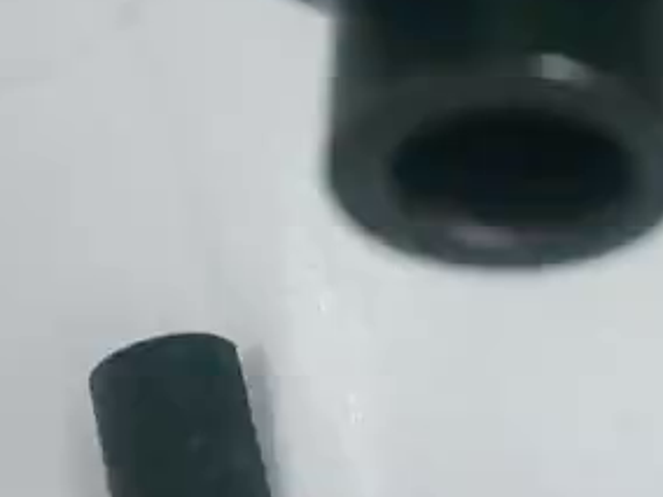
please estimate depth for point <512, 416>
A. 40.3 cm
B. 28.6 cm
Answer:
B. 28.6 cm
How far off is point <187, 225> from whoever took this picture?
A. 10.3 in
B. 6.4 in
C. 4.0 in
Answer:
A. 10.3 in
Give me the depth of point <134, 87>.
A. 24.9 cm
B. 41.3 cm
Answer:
A. 24.9 cm
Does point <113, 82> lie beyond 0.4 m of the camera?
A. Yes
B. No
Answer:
B. No
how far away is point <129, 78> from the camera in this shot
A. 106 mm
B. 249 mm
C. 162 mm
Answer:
B. 249 mm
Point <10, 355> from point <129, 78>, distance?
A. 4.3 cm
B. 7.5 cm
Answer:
B. 7.5 cm
